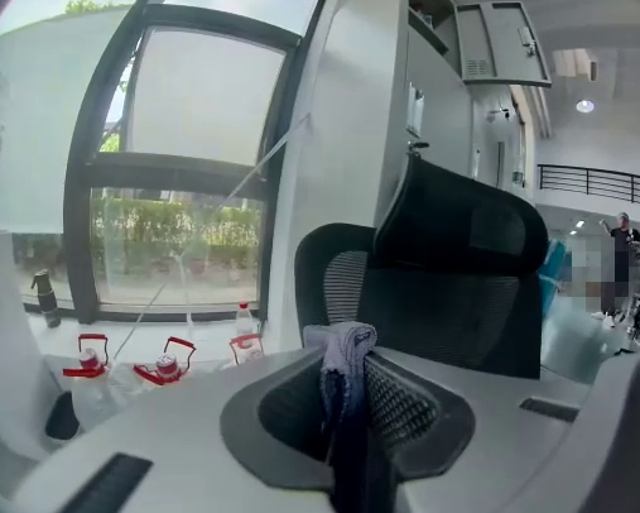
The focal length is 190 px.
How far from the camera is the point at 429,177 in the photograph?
0.23 metres

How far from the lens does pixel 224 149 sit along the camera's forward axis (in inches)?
32.79

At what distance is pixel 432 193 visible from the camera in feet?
0.75

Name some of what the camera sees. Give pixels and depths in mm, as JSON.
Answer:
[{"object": "greyish-blue cloth", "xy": [341, 363], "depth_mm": 91}]

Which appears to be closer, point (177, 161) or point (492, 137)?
point (492, 137)

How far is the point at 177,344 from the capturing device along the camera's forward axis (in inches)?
21.32

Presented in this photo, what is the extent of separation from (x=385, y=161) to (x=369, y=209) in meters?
0.08

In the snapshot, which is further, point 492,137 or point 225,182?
point 225,182

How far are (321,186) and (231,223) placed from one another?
2.030 feet

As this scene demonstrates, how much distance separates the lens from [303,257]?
24.0 centimetres

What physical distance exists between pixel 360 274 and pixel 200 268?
906 millimetres

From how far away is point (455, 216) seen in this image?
24.1 centimetres

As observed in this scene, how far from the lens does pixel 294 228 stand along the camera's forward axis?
0.63 m

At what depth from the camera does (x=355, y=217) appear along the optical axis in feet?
1.09

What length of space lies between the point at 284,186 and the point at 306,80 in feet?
1.63

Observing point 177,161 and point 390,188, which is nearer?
point 390,188

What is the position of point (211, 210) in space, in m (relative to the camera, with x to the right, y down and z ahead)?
(-0.515, -0.214, 0.846)

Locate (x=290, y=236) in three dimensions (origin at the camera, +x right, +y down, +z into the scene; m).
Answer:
(-0.101, -0.067, 0.661)
